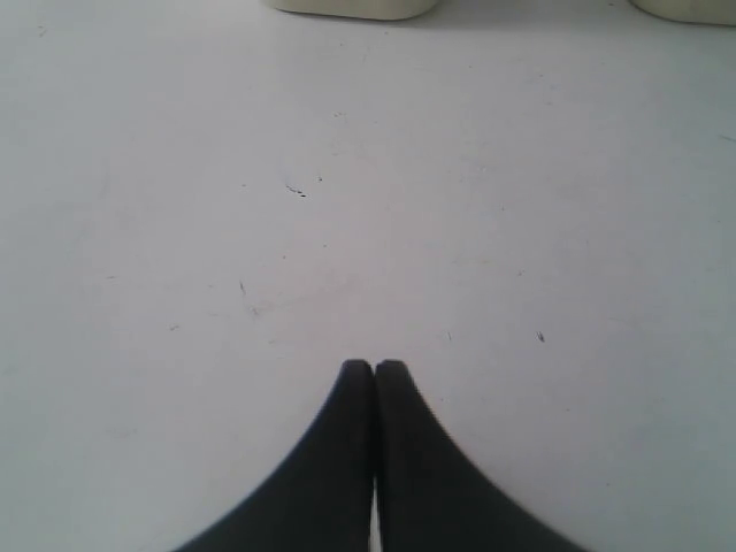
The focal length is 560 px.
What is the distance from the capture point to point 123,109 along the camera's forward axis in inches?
14.37

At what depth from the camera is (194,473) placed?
211 mm

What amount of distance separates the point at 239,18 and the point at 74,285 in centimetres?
27.5

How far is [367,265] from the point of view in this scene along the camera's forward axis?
11.03 inches

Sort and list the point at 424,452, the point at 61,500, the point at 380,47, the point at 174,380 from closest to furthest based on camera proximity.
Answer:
the point at 424,452
the point at 61,500
the point at 174,380
the point at 380,47

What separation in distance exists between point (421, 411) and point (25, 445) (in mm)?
192

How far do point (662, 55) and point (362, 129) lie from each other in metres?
0.24

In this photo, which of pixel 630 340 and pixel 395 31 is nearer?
pixel 630 340

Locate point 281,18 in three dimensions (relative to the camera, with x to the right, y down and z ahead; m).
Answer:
(-0.067, -0.184, 0.452)

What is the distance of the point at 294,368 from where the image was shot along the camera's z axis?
241mm

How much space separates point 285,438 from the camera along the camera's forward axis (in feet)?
0.72

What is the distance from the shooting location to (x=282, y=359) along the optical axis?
0.24 metres

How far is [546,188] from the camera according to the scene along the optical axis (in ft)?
1.06

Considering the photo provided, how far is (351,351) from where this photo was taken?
9.71 inches

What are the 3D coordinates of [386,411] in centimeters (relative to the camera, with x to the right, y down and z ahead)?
(0.3, 2.6, 9.3)

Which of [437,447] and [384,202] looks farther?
[384,202]

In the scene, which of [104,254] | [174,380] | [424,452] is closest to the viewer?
[424,452]

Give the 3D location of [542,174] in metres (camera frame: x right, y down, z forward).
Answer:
(0.103, -0.044, 0.331)

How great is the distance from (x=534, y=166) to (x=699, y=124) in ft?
0.40

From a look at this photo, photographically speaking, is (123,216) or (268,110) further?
(268,110)

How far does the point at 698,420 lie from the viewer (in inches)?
9.04

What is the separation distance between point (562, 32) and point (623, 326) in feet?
0.91

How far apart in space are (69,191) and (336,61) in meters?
0.20
